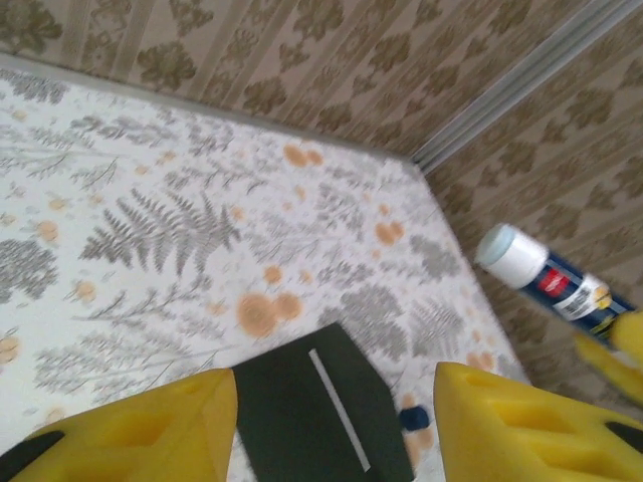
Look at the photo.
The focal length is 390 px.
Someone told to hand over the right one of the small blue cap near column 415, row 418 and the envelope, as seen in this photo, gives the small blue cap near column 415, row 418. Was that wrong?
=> No.
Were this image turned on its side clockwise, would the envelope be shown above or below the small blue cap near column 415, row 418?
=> Above.
